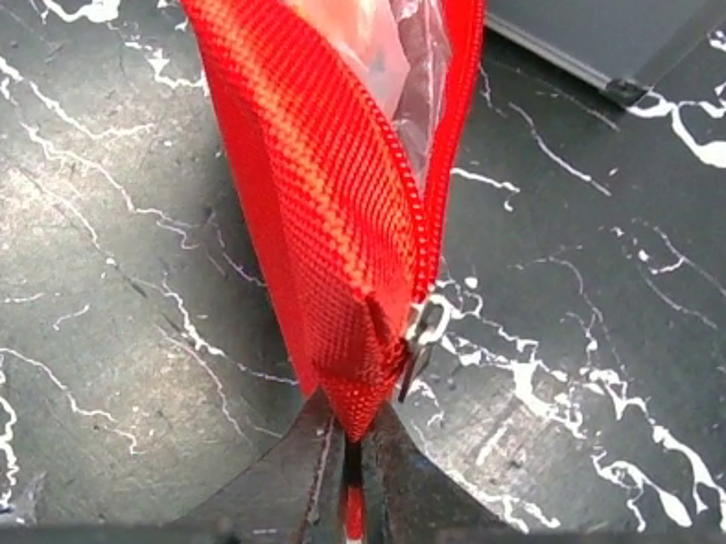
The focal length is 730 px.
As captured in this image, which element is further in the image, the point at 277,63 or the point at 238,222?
the point at 238,222

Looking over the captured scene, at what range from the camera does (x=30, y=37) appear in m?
0.261

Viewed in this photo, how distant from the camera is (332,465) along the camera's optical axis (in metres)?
0.102

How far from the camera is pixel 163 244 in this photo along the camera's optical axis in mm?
248

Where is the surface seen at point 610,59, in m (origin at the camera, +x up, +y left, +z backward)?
(0.082, -0.096, -0.284)

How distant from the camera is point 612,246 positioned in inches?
11.11

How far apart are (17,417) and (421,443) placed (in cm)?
13.1

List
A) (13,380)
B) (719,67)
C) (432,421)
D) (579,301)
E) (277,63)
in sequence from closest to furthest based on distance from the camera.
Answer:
(277,63) → (13,380) → (432,421) → (579,301) → (719,67)

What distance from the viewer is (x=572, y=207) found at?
284 mm

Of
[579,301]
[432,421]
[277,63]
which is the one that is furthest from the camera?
[579,301]

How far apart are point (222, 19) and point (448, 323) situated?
6.71 inches

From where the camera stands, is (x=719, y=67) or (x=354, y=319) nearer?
(x=354, y=319)

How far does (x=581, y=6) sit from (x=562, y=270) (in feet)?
0.316

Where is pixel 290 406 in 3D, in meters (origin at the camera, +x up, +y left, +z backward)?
(-0.045, 0.024, -0.240)

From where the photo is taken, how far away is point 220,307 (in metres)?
0.245

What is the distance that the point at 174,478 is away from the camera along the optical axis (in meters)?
0.226

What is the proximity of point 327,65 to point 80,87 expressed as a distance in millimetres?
180

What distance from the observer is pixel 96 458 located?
22.4 cm

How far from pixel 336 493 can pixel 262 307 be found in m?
0.158

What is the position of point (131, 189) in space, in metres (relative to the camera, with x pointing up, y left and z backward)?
(0.028, 0.080, -0.252)

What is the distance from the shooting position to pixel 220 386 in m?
0.238

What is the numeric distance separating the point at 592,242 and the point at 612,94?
0.208ft
